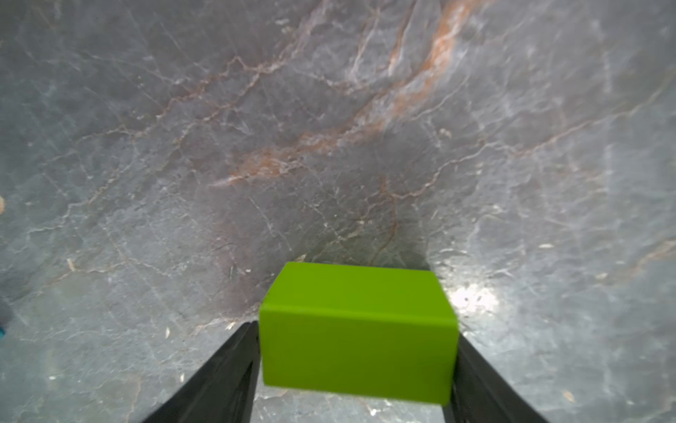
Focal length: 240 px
(1) you're the gripper. is the green block at (358, 330) less than 0.45 inches from your fingertips? Return a boolean.
Solution: False
